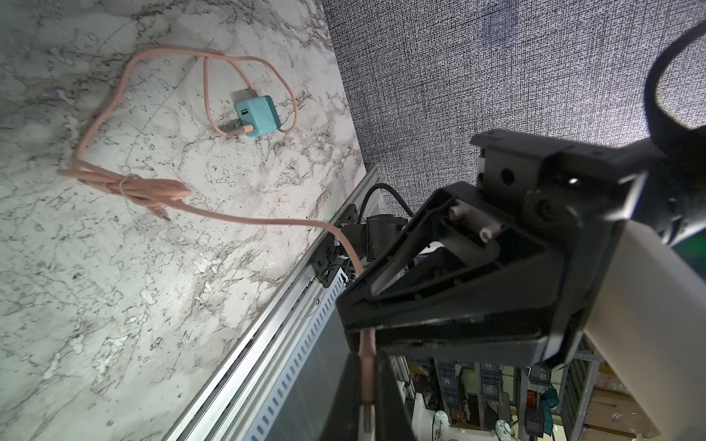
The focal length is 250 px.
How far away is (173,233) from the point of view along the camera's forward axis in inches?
9.38

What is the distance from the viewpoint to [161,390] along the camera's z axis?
0.734ft

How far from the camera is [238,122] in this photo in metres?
0.313

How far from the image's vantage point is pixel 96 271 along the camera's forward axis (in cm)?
18.9

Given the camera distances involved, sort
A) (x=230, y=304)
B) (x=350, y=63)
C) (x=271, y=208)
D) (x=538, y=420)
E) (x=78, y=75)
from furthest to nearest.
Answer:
(x=538, y=420) → (x=350, y=63) → (x=271, y=208) → (x=230, y=304) → (x=78, y=75)

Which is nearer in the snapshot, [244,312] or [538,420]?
[244,312]

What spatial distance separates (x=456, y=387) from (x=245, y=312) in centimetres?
119.2

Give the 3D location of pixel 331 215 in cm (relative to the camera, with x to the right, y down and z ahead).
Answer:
(-6.1, -1.8, 51.0)

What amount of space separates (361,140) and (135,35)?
526 millimetres

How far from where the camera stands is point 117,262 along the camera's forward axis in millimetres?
200

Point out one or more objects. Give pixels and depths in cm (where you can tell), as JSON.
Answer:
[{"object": "pink charging cable", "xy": [118, 99]}, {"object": "teal plug adapter", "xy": [257, 114], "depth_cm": 30.9}]

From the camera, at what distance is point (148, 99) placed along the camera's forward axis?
0.737ft

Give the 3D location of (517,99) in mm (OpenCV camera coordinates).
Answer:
(342, -257, 539)

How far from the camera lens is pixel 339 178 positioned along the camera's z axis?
0.548 metres

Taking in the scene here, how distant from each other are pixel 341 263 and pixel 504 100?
49.2cm

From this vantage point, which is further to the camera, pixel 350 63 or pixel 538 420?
pixel 538 420

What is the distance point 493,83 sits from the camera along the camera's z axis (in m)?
0.540

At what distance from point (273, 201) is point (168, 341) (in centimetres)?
19.5
